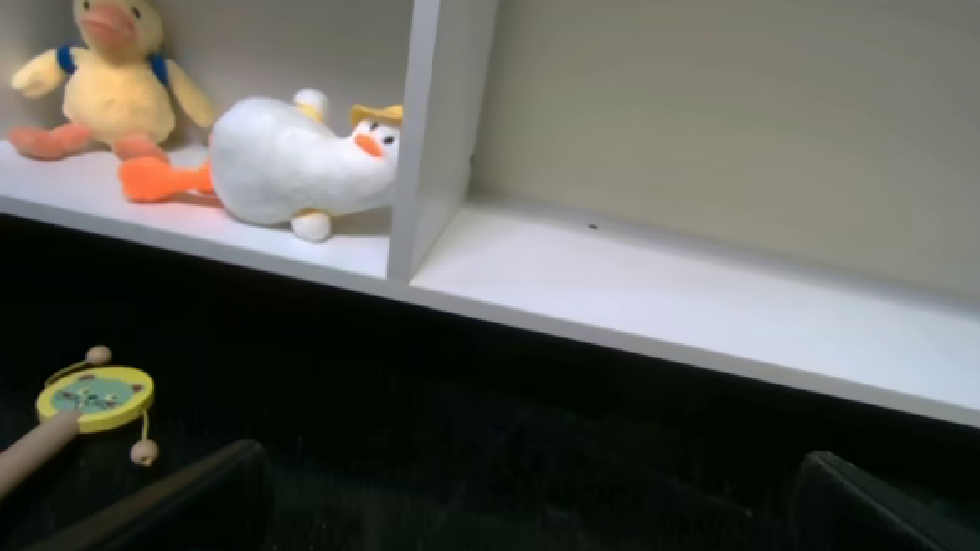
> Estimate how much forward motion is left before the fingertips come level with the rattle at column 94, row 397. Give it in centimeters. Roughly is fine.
Approximately 15 cm
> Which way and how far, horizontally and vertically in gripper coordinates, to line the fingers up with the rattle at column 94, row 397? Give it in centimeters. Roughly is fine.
23 cm to the left, 11 cm down
